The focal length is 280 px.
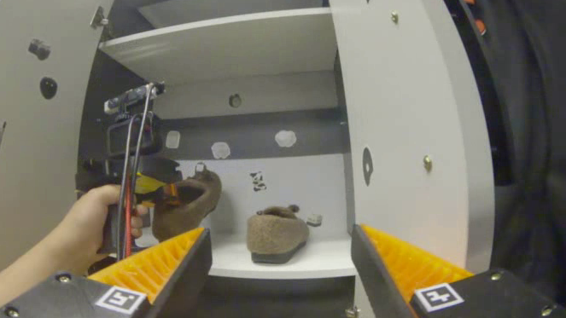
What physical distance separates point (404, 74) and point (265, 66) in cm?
52.3

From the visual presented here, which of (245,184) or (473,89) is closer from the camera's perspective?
(473,89)

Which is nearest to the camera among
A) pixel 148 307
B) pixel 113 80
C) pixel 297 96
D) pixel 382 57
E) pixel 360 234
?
pixel 148 307

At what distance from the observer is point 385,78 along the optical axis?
0.17m

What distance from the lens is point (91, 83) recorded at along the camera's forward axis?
43.0cm

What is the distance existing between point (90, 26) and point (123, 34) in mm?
116

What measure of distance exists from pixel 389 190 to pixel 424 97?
0.303 feet

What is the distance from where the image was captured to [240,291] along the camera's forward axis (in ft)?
1.93

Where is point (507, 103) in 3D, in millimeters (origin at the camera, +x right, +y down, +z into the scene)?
(693, -157, 619)

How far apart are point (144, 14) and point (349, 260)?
0.76m

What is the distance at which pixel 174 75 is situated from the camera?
0.63 meters

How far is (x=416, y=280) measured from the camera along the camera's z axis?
91 mm

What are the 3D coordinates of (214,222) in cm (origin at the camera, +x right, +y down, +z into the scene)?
(-16.5, 18.2, 64.3)

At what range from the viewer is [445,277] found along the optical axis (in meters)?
0.09

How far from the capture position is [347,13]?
0.876ft

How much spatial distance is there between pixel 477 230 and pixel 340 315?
1.743 feet

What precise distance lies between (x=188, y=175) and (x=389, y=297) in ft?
2.10

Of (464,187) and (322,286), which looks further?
(322,286)

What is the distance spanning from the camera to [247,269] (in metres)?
0.37

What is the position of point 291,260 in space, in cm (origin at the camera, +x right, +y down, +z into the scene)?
(1.4, 18.4, 40.9)

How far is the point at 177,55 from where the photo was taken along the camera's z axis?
52.4cm

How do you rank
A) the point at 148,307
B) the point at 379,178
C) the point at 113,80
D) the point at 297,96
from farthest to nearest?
the point at 297,96, the point at 113,80, the point at 379,178, the point at 148,307

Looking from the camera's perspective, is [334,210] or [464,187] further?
[334,210]
